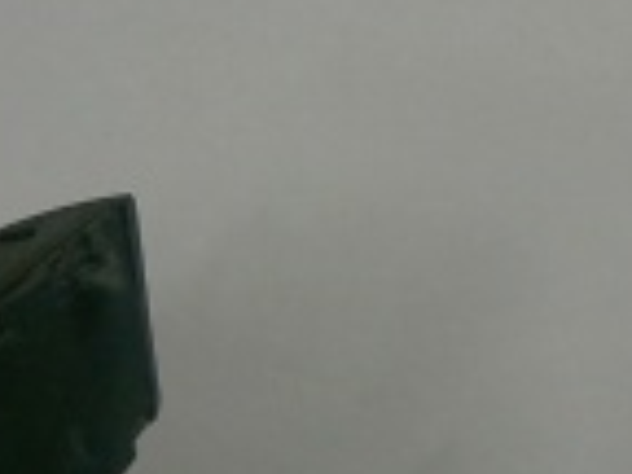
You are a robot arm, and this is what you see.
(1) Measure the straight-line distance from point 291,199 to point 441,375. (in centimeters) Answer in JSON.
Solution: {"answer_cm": 4.1}
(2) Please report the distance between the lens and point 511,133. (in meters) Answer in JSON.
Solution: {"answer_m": 0.171}
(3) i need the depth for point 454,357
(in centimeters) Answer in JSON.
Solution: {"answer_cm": 14.8}
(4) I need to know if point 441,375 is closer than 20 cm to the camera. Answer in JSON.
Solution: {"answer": true}
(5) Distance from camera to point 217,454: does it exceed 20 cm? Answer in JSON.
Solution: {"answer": false}
